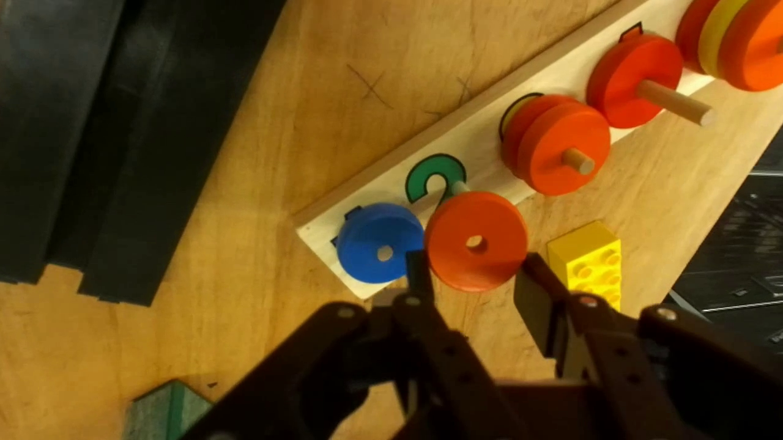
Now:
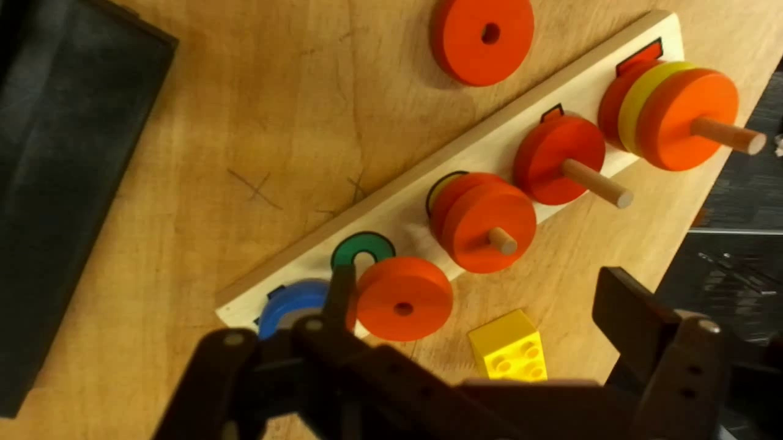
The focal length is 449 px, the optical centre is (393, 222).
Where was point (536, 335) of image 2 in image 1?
[617, 243]
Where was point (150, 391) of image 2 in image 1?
[258, 289]
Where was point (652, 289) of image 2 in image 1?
[724, 205]
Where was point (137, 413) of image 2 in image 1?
[246, 310]
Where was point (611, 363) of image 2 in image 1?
[674, 276]
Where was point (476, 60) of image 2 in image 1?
out of view
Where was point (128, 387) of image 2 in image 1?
[240, 285]
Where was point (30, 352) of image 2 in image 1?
[168, 243]
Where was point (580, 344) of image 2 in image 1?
[647, 259]
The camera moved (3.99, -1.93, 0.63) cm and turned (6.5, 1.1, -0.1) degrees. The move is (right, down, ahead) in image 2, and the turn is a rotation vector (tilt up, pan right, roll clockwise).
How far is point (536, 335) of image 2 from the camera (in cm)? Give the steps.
Same point in image 1: (617, 243)
Lens distortion: small
Corrected for the turn = (617, 243) rotated by (-6.5, -1.1, 0.1) degrees = (609, 294)
Disparity in x = 609 − 536 = 73 px
Pixels from centre = 609 − 393 = 216 px
Depth = (focal length × move right − pixels from centre × move ahead) / disparity = (449 × 3.99 − 216 × 0.63) / 73 = (1791.51 − 136.08) / 73 = 1655.43 / 73 = 22.7 cm
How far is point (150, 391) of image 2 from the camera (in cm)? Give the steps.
Same point in image 1: (258, 289)
Lens distortion: small
Corrected for the turn = (258, 289) rotated by (-6.5, -1.1, 0.1) degrees = (245, 343)
Disparity in x = 245 − 150 = 95 px
Pixels from centre = 245 − 393 = -148 px
Depth = (focal length × move right − pixels from centre × move ahead) / disparity = (449 × 3.99 − (-148) × 0.63) / 95 = (1791.51 − (-93.24)) / 95 = 1884.75 / 95 = 19.8 cm
